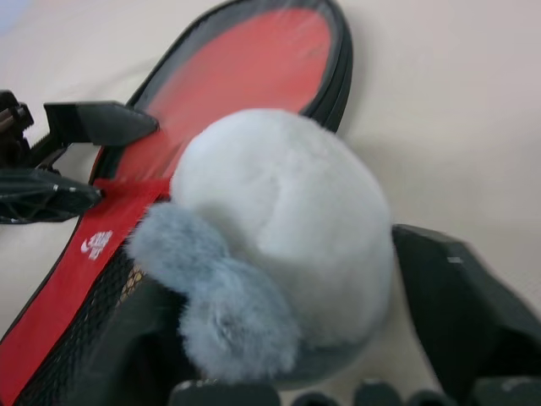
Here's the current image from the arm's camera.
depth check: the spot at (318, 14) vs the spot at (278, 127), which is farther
spot at (318, 14)

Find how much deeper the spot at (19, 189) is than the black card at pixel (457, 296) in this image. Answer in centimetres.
Not visible.

